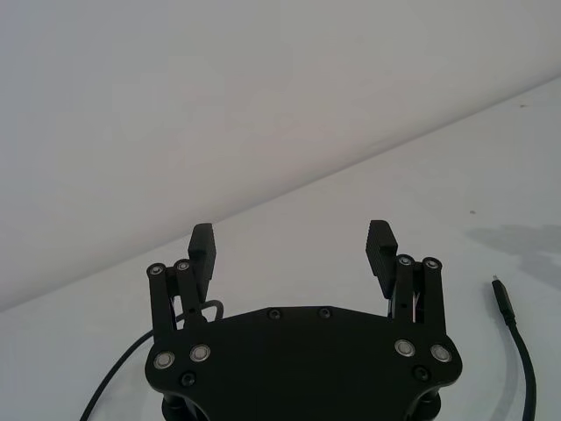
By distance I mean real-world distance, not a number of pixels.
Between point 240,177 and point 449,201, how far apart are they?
0.894 feet

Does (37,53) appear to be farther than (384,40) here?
No

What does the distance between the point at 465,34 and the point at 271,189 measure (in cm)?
38.5

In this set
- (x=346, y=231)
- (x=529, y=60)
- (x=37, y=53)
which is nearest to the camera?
(x=37, y=53)

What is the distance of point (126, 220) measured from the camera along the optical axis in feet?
1.449

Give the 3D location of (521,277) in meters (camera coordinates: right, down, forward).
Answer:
(0.226, 0.061, 0.319)

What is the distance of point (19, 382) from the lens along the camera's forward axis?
0.362 metres

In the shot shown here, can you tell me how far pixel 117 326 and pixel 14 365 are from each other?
117 millimetres

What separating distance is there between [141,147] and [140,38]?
11.6 cm

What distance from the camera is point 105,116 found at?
0.366 metres

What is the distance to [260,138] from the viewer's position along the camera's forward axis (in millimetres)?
456

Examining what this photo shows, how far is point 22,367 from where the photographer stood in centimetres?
38.1

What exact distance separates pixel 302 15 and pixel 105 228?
0.361 meters

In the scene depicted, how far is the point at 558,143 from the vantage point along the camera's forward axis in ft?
1.600

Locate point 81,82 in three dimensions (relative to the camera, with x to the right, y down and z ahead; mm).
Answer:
(-200, -131, 344)

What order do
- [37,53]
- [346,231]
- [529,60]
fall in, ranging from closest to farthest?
[37,53]
[346,231]
[529,60]

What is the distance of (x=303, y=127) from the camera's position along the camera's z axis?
475 millimetres

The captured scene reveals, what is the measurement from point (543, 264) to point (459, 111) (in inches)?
14.02

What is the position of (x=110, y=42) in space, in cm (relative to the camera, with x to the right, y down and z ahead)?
(-17.0, -17.0, 34.3)

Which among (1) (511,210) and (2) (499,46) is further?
(2) (499,46)

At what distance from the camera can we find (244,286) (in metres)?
0.392

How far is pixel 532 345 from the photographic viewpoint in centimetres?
26.8
